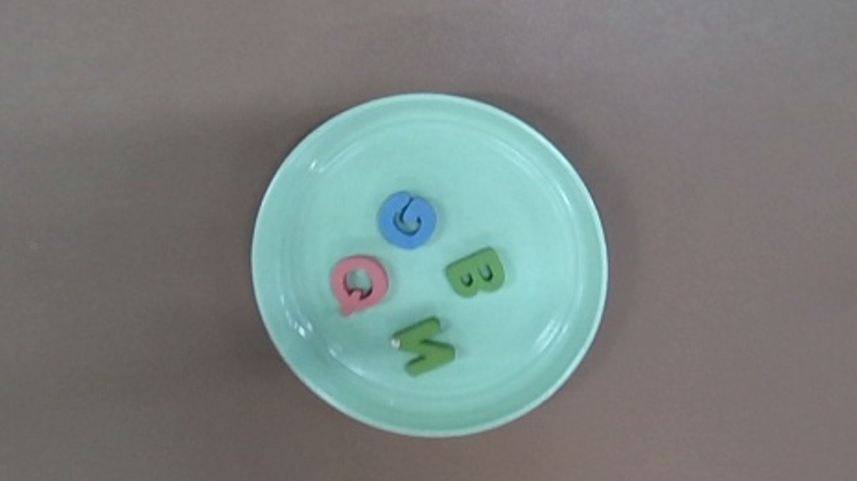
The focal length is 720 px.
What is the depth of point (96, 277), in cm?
42.3
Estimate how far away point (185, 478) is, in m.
0.48
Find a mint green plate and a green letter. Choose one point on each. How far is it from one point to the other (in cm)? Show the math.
Mint green plate: pixel (504, 192), depth: about 40.3 cm
Green letter: pixel (434, 354), depth: about 43.5 cm
Difference across the image: about 10.1 cm
Depth difference = 43.5 - 40.3 = 3.2 cm
Total distance = sqrt(difference across the image^2 + depth difference^2) = sqrt(10.1^2 + 3.2^2) = 10.6 cm
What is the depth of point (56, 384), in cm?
44.9
